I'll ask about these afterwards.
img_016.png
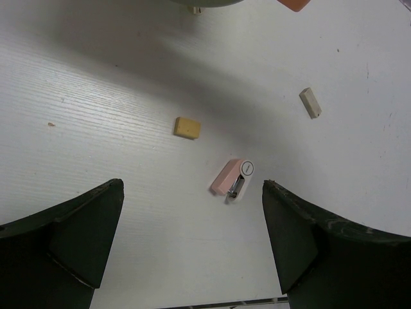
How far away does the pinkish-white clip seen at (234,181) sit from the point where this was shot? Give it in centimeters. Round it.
Looks like 36 centimetres.
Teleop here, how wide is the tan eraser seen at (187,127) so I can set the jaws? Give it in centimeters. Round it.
Close to 3 centimetres.
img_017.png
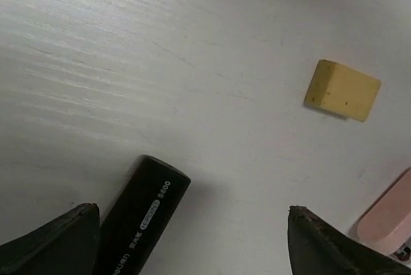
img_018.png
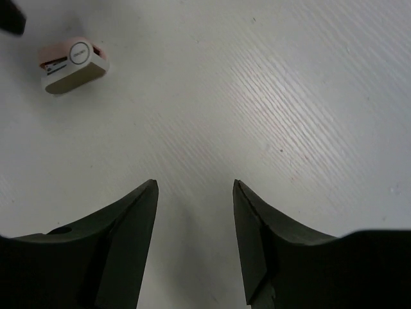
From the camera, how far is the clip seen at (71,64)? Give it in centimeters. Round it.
About 23 centimetres.
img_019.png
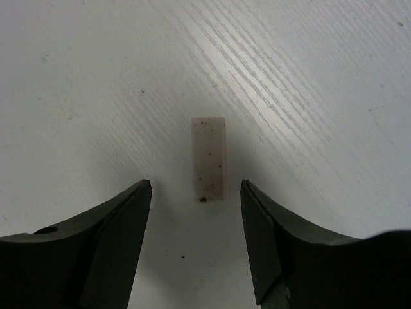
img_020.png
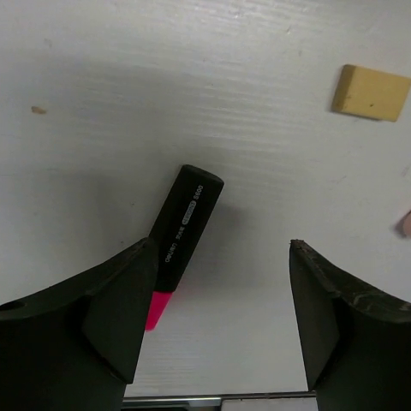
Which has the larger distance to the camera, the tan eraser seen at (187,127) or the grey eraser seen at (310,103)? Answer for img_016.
It would be the grey eraser.
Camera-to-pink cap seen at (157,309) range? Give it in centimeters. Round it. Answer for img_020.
20 centimetres, roughly.
